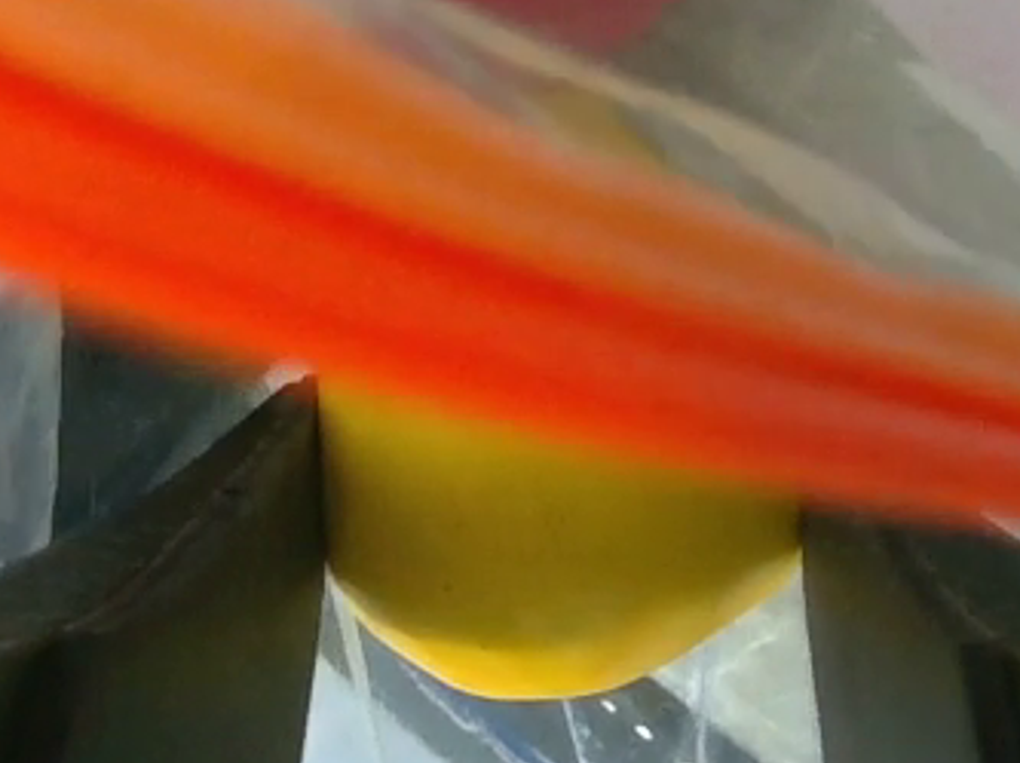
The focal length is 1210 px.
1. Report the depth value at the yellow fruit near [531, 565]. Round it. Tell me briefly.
The estimated depth of the yellow fruit near [531, 565] from the camera is 13 cm.
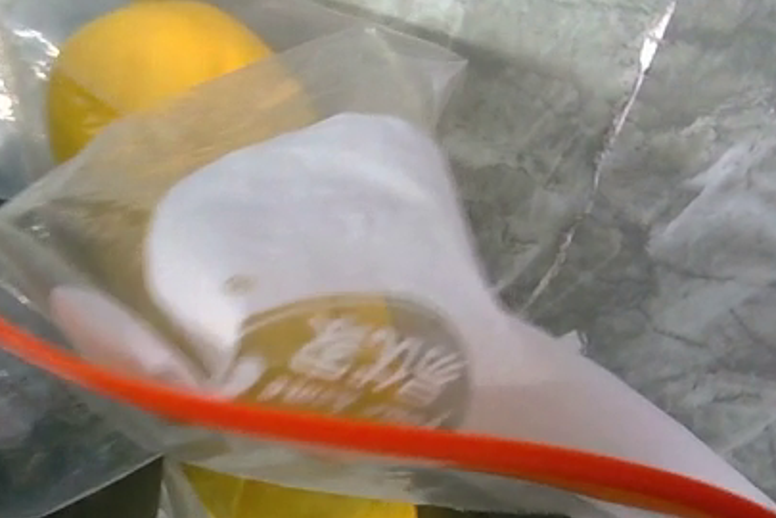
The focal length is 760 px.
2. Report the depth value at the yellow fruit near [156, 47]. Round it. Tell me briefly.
The estimated depth of the yellow fruit near [156, 47] from the camera is 13 cm.
